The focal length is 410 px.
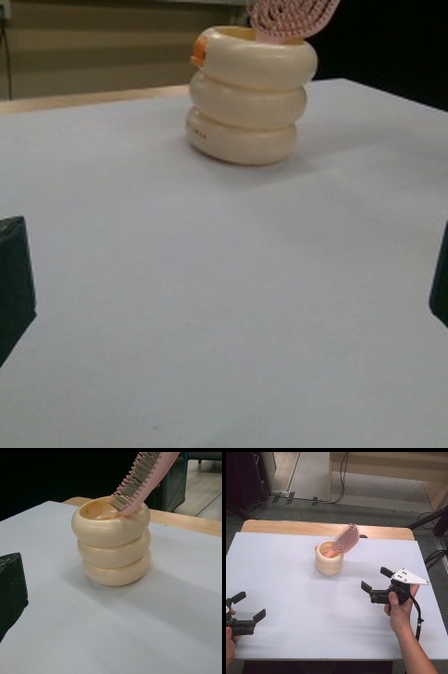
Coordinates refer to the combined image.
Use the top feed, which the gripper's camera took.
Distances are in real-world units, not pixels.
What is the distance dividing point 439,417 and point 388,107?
0.507m

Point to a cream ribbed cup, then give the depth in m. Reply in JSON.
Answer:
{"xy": [251, 96], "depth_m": 0.323}

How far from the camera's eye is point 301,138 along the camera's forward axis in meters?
0.445

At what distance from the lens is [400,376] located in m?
0.193

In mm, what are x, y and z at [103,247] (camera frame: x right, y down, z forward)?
(-72, 14, 236)

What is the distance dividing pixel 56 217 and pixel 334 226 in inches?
7.56

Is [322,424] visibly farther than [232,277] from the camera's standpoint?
No

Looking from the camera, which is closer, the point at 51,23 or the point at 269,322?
the point at 269,322

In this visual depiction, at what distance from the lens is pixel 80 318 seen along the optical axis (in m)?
0.188

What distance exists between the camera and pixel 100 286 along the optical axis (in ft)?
0.682

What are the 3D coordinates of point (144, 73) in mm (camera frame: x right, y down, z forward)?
(-332, -626, 1664)

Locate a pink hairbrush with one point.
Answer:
(292,18)

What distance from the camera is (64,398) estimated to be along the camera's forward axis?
15.3 centimetres

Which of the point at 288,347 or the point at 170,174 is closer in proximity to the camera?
the point at 288,347

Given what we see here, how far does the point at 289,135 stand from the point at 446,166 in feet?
0.601

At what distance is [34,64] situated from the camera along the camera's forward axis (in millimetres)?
1398

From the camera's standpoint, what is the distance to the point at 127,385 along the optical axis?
0.163m

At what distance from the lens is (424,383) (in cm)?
19.2

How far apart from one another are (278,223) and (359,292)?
75 millimetres
